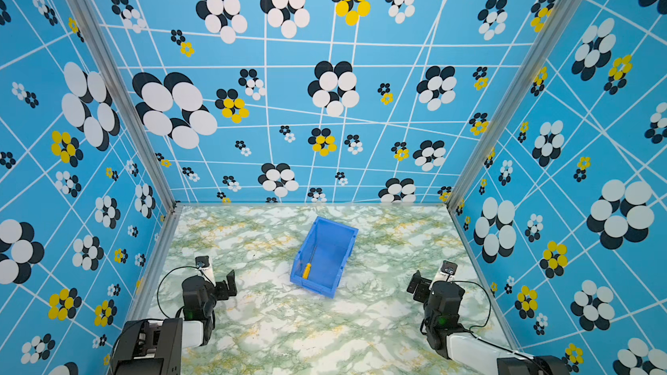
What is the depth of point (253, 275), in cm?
101.4
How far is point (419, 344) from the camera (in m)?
0.86
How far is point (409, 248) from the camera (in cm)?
108.5
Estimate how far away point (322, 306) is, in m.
0.94
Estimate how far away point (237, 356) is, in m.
0.85
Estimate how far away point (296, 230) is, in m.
1.15
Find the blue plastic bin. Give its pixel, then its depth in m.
(327, 246), 1.084 m
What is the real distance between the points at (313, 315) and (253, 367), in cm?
23.4
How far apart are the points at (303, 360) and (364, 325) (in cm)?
21.5
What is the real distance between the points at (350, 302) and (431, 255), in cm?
36.3
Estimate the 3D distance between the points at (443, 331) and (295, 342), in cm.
40.6
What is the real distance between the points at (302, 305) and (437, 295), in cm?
41.0
